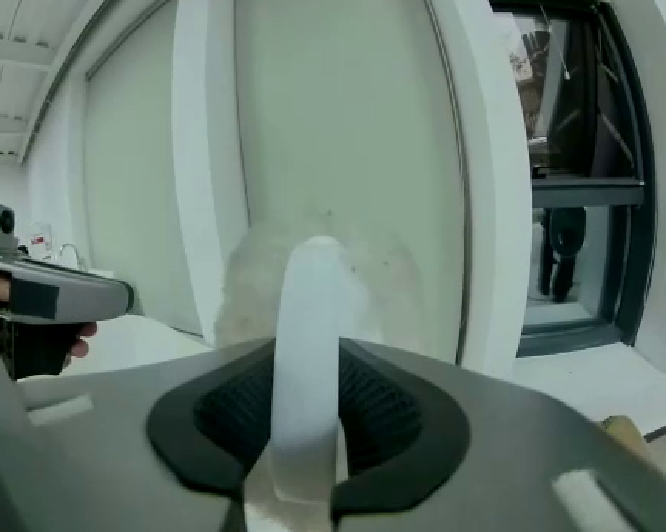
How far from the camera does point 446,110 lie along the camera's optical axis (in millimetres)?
578

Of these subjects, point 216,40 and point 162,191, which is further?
point 162,191

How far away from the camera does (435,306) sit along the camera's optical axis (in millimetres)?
772

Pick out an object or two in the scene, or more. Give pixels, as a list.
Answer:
- white plastic handle (309, 323)

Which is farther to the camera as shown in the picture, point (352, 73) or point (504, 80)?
point (352, 73)

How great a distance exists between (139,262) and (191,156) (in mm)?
959

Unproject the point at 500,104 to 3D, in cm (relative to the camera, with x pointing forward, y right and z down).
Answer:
(39.0, 38.9, -34.9)

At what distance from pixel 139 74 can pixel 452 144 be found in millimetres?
1729

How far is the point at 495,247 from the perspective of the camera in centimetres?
49.7

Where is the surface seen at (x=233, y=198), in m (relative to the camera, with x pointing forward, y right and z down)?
(0.813, -0.379, -0.253)

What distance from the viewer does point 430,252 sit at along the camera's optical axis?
0.72 meters

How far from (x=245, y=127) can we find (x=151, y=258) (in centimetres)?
96.0

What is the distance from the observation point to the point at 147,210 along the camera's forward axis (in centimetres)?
105.7

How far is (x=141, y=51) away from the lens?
2.613ft

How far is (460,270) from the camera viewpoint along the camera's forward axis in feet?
2.33

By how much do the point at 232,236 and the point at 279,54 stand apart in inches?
28.86

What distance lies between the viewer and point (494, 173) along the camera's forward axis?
448 millimetres
